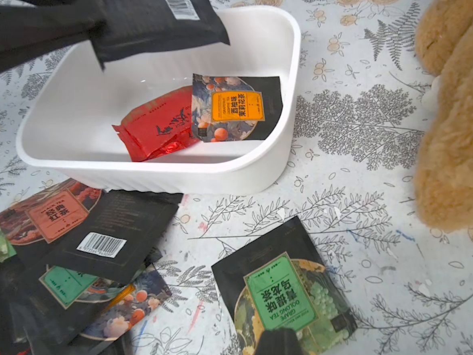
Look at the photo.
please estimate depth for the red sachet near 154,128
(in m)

approx. 0.254 metres

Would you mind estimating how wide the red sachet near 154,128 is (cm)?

approx. 6.7 centimetres

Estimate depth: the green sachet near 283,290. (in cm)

approx. 19.6 centimetres

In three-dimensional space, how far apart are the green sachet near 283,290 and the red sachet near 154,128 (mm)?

approx. 181 millimetres

